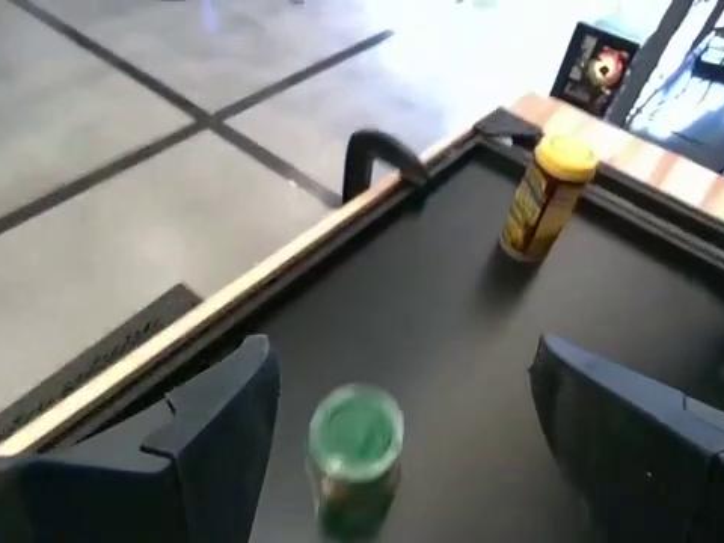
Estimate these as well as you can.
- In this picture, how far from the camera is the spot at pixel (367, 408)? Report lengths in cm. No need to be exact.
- Somewhere near 24 centimeters.
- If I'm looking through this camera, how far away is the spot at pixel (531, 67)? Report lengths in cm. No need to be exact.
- I'd estimate 266 centimeters.
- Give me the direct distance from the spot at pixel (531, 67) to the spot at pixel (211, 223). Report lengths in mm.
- It's about 1989 millimeters.
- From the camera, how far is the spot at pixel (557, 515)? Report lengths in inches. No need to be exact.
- The depth is 12 inches.
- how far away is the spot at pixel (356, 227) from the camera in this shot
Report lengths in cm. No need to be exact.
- About 46 centimeters.
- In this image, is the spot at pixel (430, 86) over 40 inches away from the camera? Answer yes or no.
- Yes.
